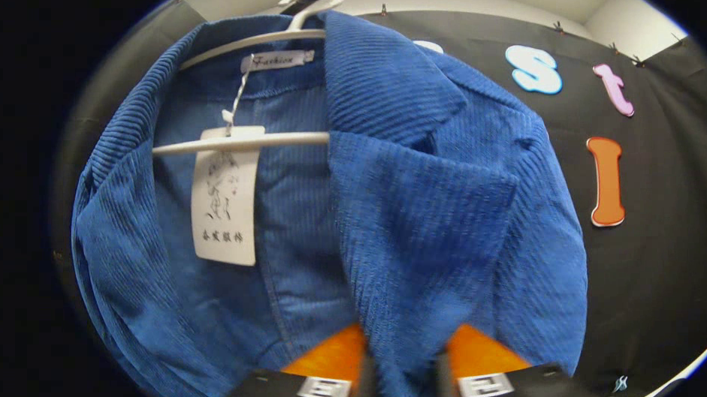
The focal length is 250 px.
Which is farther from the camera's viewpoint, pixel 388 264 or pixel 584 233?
pixel 584 233

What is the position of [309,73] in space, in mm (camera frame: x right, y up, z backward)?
(-36, 102, -152)

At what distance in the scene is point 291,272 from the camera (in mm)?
145

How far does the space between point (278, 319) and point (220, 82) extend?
0.202 metres

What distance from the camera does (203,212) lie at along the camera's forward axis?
0.140 metres

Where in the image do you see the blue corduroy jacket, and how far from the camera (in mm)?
(415, 221), 97 mm

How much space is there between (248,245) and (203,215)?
41 millimetres

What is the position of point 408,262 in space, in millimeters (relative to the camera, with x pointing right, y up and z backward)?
(23, -31, -100)

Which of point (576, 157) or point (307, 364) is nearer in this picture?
point (307, 364)

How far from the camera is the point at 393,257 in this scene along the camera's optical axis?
0.099 metres

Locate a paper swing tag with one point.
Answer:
(223,199)

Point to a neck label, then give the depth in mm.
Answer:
(278, 60), 150 mm

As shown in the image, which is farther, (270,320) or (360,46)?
(270,320)

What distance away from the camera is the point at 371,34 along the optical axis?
4.47 inches

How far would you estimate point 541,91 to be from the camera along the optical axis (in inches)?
19.46

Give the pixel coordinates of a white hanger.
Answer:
[249,142]

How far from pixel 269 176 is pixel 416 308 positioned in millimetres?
119

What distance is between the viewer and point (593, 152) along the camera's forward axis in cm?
43.0

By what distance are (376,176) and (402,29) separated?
35.22 inches

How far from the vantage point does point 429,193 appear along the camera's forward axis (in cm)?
9.6

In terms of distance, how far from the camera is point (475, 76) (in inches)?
5.17
